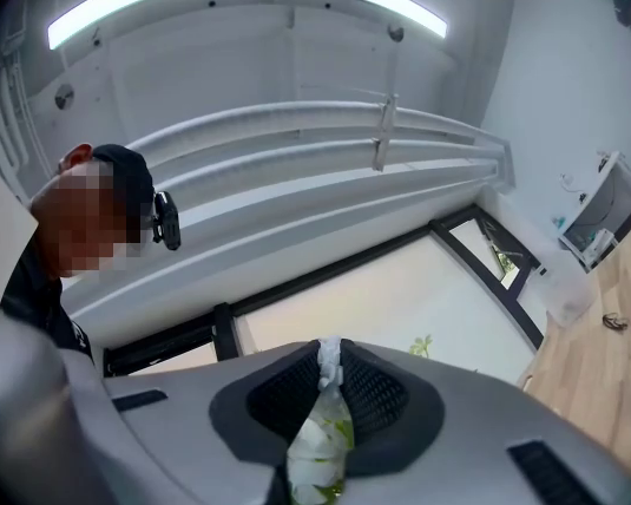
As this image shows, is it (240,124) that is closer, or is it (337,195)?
(240,124)

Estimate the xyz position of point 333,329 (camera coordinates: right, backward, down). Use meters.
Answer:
(0.090, -0.907, 0.416)

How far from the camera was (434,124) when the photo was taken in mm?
856

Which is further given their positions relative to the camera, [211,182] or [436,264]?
[436,264]

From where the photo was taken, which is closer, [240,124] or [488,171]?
[240,124]

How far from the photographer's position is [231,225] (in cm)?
86.2

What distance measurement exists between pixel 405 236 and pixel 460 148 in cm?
96.5

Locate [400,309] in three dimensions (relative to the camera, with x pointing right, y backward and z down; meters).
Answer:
(0.499, -0.955, 0.343)

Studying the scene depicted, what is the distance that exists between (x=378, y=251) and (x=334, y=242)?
1.262ft

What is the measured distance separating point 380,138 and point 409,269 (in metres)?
0.853

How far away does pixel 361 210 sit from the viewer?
97.5 cm

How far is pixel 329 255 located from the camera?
100.7cm

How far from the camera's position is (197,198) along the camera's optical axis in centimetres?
65.2

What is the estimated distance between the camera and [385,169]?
1.072 metres

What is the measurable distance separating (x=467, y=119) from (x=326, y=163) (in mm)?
2749

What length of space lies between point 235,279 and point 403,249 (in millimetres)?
1137

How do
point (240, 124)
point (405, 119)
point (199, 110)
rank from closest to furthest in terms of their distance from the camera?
1. point (240, 124)
2. point (405, 119)
3. point (199, 110)

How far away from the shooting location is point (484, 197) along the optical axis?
4.467 feet

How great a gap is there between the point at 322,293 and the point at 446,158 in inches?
56.55

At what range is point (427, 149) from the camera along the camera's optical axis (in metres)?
0.984

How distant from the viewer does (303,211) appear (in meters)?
0.989

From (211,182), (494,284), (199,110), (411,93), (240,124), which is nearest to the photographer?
(240,124)

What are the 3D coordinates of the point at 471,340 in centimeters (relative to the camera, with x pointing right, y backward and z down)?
(92.6, -77.6, 54.1)
